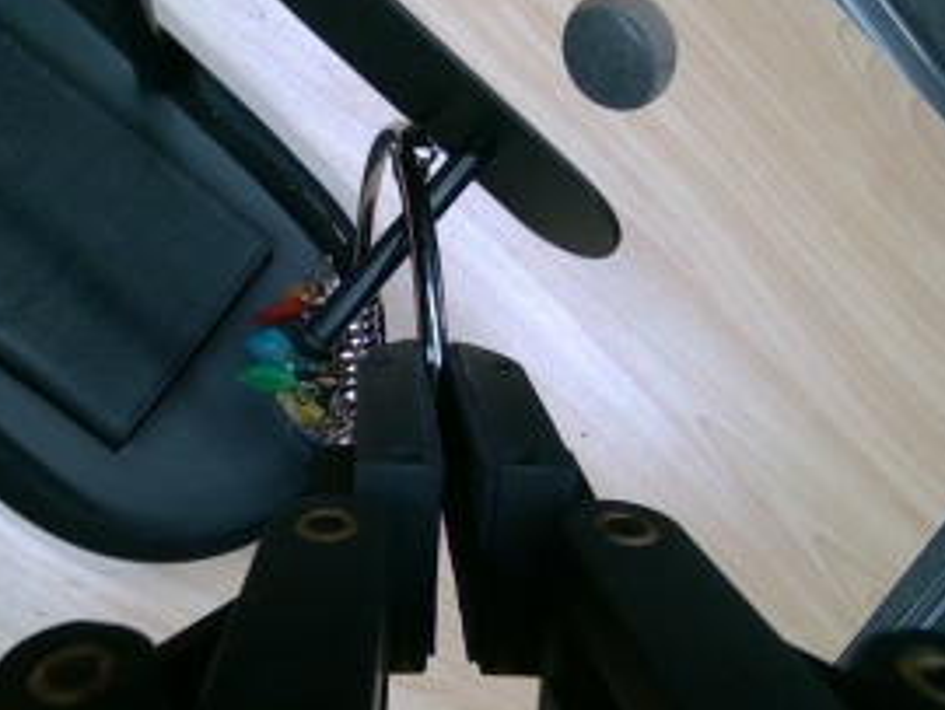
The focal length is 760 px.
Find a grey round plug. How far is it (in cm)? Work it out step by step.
Location: (617, 47)
Endpoints: (565, 50), (677, 50)
Size in the image = 677 - 565 = 112 px
Real size: about 4.6 cm
Distance = focal length * real size / size in the image = 760 * 4.6 / 112 = 31.2 cm
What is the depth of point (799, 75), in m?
0.309
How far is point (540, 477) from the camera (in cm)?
8.0
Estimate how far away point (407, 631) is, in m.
0.084
